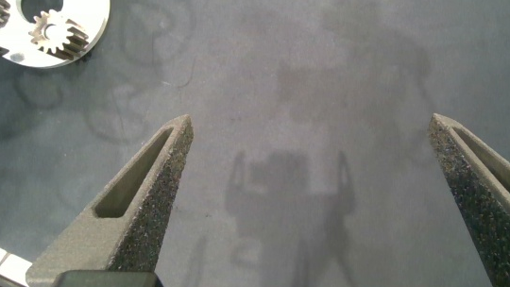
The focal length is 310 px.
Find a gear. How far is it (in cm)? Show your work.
Pixel: (60, 39)
Opposite edges: (49, 54), (66, 19)
Apparent size = √((66 - 49)² + (54 - 19)²) = 39 px
Actual size ≈ 3.8 cm
Distance from the camera = focal length · actual size / apparent size = 310 · 3.8 / 39 = 30.2 cm
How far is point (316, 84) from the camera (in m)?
0.328
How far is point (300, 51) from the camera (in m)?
0.329
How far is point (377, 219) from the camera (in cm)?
32.2
